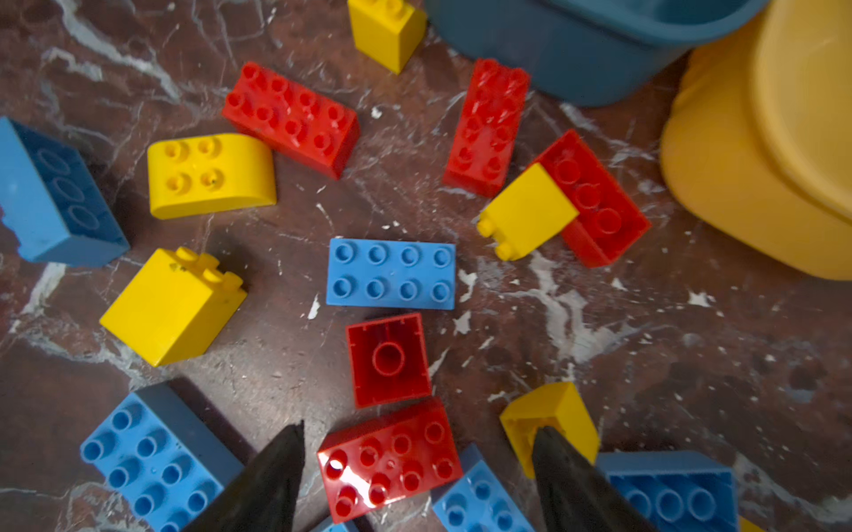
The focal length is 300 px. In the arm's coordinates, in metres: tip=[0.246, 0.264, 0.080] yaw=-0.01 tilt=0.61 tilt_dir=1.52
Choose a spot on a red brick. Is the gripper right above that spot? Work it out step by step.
Red brick: pixel (389, 458)
Spot straight below the gripper: (409, 409)
Gap right in the picture ~ -0.009 m
Gap up in the picture ~ -0.028 m
Picture right, in the arm's axes = (cos(yaw), sin(yaw)) = (cos(-0.01), sin(-0.01)) = (1.000, -0.010)
Picture up, in the arm's axes = (-sin(yaw), cos(yaw)) = (0.010, 1.000)
Move = gap right * picture right + gap up * picture up = -0.009 * (1.000, -0.010) + (-0.028) * (0.010, 1.000) = (-0.009, -0.028) m
Target = tip + move = (0.246, 0.264) + (-0.009, -0.028) = (0.237, 0.236) m
Distance to move = sqrt((-0.009)**2 + (-0.028)**2) = 0.029 m
Lined up (within 0.02 m)? 0.029 >= 0.02, so no
